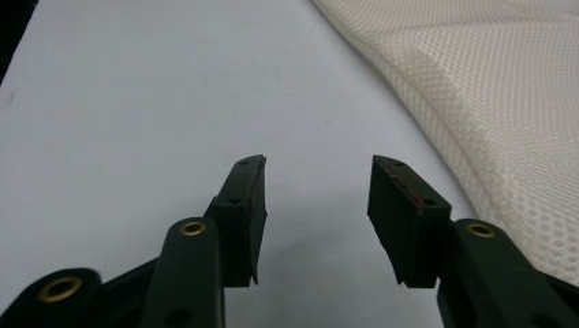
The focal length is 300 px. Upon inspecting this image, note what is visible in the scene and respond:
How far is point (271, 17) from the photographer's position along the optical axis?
0.25 metres

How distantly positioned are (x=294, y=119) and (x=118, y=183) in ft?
0.32

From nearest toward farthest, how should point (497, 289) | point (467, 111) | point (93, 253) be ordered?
1. point (497, 289)
2. point (93, 253)
3. point (467, 111)

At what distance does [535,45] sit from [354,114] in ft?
0.53

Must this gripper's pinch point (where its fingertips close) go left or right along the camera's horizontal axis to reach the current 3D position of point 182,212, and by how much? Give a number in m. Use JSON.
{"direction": "left", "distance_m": 0.057}

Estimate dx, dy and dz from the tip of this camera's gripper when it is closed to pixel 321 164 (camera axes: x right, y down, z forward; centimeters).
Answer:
(0.7, -0.7, 3.8)

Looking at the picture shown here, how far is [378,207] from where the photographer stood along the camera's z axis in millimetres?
94

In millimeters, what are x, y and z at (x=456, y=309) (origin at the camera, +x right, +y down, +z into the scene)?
(37, 32, 64)

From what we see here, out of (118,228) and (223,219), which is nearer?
(223,219)

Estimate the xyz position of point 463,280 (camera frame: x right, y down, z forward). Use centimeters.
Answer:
(3.6, 2.4, 6.1)

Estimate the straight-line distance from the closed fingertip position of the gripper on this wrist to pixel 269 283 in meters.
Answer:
0.04

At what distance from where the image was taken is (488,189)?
0.466 ft

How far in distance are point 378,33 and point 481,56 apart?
7.3 cm

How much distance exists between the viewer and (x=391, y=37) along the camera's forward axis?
0.21 metres

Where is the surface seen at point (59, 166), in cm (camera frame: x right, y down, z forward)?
(-11.3, 0.1, 14.5)

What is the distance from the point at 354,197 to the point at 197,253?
93 mm

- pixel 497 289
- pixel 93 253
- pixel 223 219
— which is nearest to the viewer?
pixel 497 289

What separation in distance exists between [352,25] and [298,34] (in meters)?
0.05

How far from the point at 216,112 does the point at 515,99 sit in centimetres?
18.5

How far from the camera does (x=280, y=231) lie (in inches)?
5.03

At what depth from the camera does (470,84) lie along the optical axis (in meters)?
0.19

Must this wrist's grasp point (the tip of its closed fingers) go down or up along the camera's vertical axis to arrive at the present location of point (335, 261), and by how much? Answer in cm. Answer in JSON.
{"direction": "down", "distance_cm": 3.2}

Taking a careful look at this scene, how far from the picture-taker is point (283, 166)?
0.15 metres

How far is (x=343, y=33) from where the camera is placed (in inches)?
9.19

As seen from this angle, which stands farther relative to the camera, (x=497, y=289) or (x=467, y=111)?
(x=467, y=111)

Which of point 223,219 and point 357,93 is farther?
point 357,93

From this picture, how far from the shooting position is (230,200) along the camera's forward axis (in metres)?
0.08
